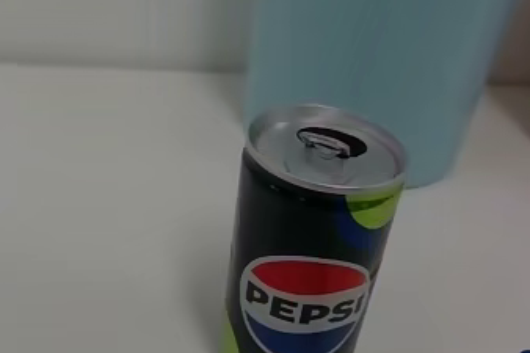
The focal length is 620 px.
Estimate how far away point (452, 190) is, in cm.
39.4
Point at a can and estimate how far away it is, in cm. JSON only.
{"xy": [315, 209], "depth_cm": 17.9}
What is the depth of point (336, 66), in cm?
33.8
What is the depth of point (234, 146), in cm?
40.0
